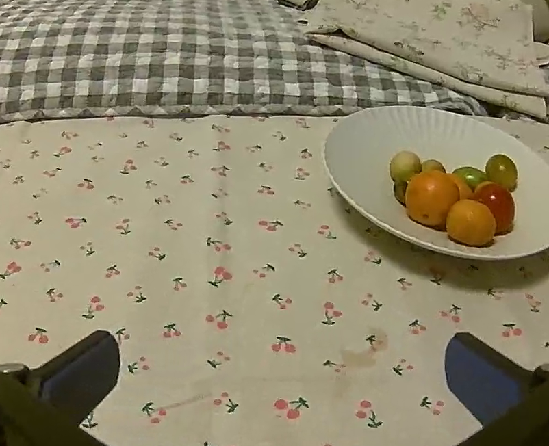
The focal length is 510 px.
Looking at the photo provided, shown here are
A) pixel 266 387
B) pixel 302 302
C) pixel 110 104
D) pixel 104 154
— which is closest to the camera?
pixel 266 387

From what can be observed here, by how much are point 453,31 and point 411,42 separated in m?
0.13

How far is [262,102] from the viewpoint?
1.652ft

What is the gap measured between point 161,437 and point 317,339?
0.369ft

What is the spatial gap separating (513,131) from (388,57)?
163 millimetres

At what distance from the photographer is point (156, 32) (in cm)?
52.9

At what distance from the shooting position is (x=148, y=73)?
1.629ft

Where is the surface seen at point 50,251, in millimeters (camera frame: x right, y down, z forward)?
(-164, 21, 349)

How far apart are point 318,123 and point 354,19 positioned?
0.20 metres

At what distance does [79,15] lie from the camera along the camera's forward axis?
556 millimetres

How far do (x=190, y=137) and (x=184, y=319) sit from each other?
21.8 centimetres

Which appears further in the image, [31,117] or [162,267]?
[31,117]

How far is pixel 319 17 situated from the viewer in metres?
0.58

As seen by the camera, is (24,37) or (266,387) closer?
(266,387)

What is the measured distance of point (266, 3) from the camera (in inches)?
27.96

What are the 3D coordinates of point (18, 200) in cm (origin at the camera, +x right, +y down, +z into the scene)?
(-21.4, -1.8, 38.9)

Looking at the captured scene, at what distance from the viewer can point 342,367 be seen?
0.950ft

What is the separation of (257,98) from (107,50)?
171mm

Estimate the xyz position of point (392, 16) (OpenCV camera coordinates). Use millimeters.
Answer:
(164, -288, 659)

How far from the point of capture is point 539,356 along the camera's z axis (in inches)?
11.60

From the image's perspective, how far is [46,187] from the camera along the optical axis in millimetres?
403

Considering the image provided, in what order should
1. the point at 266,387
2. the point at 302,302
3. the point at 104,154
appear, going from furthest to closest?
the point at 104,154 > the point at 302,302 > the point at 266,387
